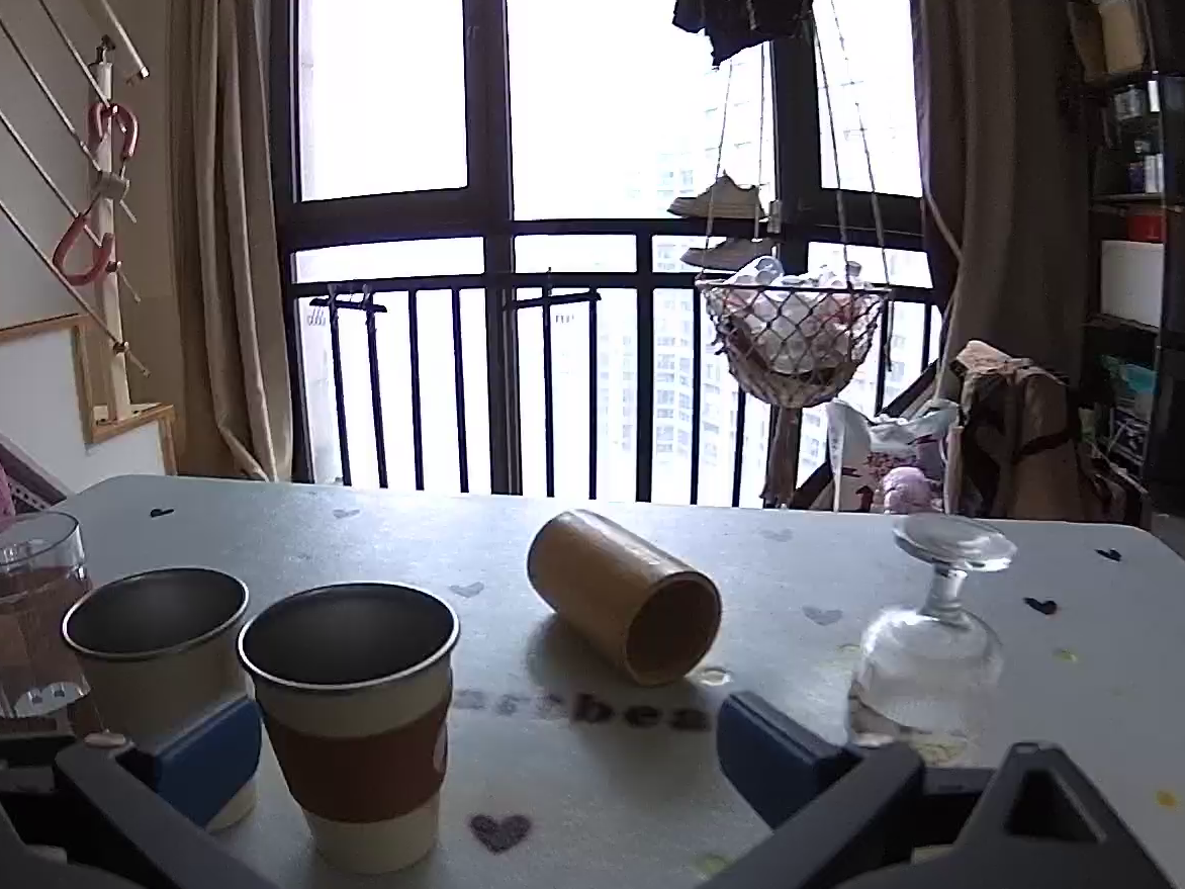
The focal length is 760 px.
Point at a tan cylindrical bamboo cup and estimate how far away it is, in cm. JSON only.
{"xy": [621, 596], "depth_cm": 38.9}
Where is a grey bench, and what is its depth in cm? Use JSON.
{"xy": [1087, 621], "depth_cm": 41.3}
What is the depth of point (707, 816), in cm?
30.0
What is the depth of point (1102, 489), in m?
0.908
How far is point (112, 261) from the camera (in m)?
1.286
